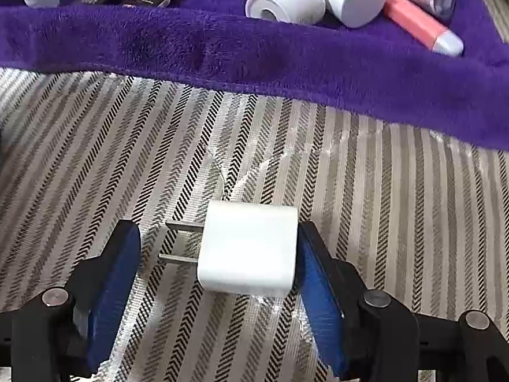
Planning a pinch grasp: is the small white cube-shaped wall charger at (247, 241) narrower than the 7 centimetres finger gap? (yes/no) Yes
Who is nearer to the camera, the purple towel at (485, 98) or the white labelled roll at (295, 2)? The purple towel
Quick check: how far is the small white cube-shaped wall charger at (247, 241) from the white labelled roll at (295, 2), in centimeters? 11.5 centimetres
